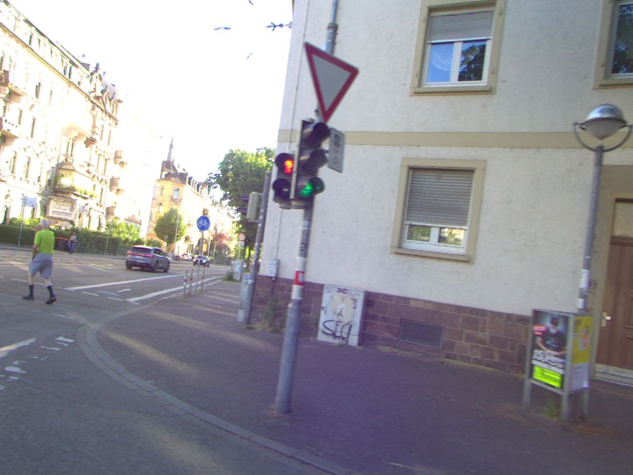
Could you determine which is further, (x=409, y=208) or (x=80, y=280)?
(x=80, y=280)

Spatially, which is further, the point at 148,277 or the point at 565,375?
the point at 148,277

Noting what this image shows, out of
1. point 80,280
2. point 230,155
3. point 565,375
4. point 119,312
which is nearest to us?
point 565,375

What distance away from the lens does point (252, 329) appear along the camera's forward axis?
982 centimetres

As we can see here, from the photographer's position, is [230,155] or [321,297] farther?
[230,155]

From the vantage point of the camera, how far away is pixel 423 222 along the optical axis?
942 cm

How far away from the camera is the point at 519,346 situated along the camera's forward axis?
330 inches

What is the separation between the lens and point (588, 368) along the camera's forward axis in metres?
6.03

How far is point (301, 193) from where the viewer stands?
492 centimetres

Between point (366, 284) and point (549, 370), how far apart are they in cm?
410

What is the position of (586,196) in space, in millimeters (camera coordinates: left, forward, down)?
(-4401, 8315, -635)

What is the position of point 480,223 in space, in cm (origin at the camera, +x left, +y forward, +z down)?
(-291, 890, -24)

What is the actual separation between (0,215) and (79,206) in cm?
1088

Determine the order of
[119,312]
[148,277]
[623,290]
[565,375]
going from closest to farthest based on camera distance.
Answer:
[565,375], [623,290], [119,312], [148,277]

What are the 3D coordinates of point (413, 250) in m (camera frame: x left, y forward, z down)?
(-1.86, 9.48, 0.26)

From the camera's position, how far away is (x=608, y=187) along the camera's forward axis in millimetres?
8499

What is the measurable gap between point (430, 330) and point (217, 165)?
1629 inches

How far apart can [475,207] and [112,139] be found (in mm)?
62389

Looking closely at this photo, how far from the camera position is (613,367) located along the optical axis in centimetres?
850

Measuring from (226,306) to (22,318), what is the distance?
266 inches

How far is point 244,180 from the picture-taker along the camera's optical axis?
39.6 m

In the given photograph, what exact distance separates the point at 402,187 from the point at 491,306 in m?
2.65

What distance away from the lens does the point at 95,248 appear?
155 feet
